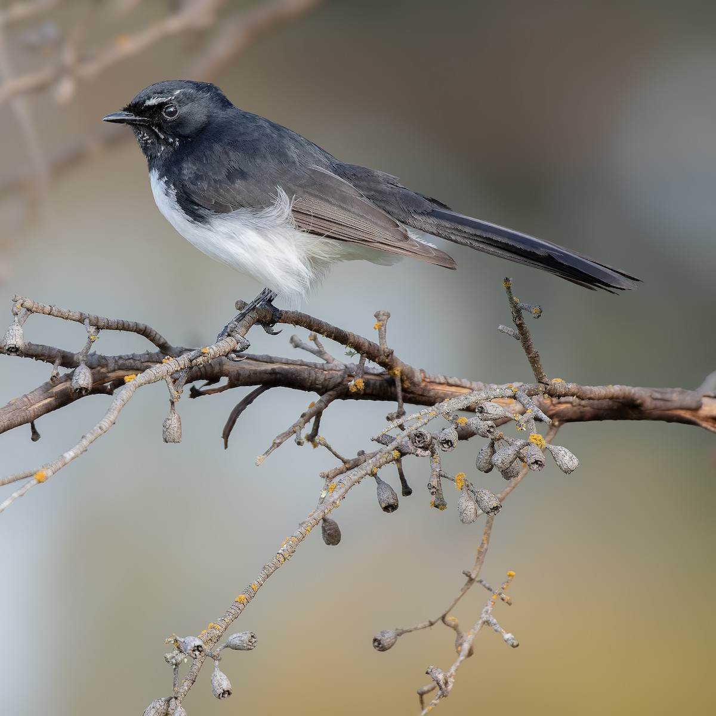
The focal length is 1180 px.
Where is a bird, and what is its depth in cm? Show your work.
Position in the image: (304, 201)
Edges: (103, 119), (633, 287)
Size in the image = sqrt((633 - 103)^2 + (287 - 119)^2) = 556 px
Physical size ≈ 19.0 cm
Depth = focal length * physical size / size in the image = 1180 * 19.0 / 556 = 40.3 cm
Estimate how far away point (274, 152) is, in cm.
41.2
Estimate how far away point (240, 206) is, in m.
0.400
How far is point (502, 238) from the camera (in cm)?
37.2
